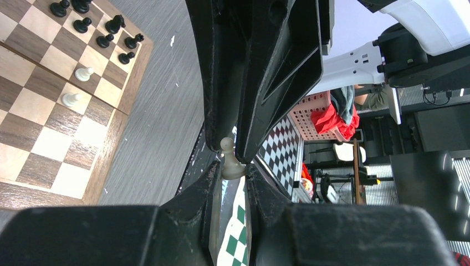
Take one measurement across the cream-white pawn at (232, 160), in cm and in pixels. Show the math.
True size ≈ 2.4 cm
Edge pixels: (231, 138), (234, 179)
Size in pixels = sqrt((234 - 231)^2 + (179 - 138)^2) = 41 px
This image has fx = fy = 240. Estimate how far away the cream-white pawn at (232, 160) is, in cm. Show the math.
Distance = focal length * true size / size in pixels = 240 * 2.4 / 41 = 14.0 cm
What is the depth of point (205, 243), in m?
0.066
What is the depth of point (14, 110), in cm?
23.3
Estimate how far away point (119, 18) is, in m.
0.318
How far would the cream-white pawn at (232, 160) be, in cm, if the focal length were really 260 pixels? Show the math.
Distance = focal length * true size / size in pixels = 260 * 2.4 / 41 = 15.2 cm
